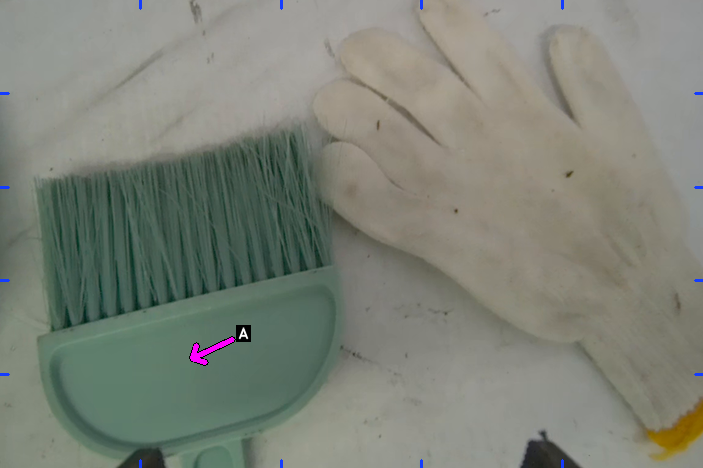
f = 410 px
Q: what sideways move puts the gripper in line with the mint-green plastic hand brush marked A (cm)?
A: left: 5.9
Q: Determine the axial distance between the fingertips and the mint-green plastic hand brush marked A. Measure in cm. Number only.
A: 6.7
